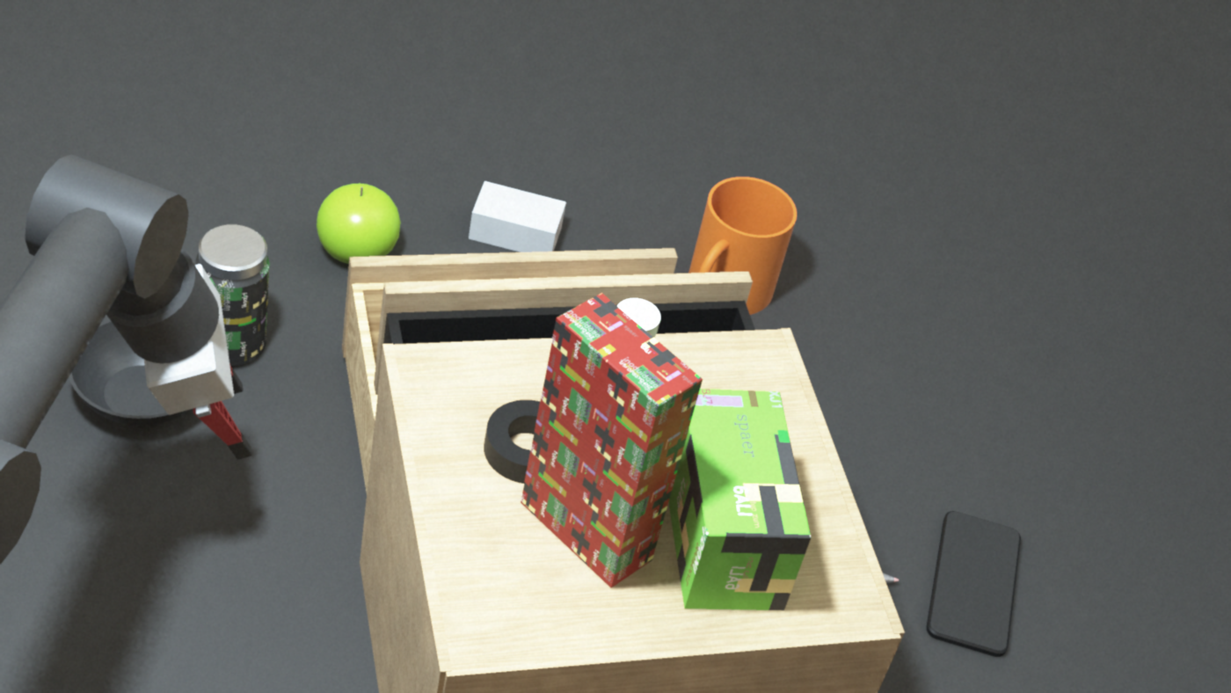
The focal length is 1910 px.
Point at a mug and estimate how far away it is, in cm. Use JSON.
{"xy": [741, 249], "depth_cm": 178.6}
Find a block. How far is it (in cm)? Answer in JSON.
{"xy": [516, 219], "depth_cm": 183.9}
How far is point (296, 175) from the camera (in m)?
1.887
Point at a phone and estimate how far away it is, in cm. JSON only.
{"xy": [974, 584], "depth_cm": 164.7}
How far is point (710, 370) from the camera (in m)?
1.423
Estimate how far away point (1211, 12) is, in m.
2.369
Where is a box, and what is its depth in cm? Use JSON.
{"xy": [738, 505], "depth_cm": 122.9}
